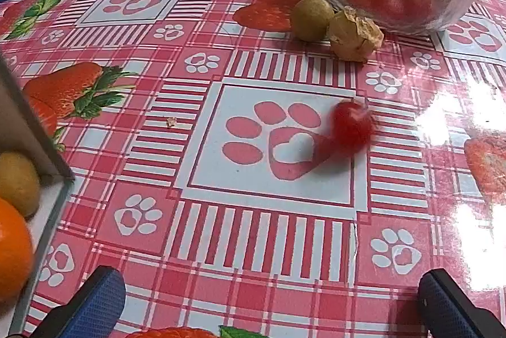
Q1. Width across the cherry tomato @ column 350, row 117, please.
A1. about 1.9 cm

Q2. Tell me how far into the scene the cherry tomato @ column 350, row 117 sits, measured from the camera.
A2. about 13.9 cm

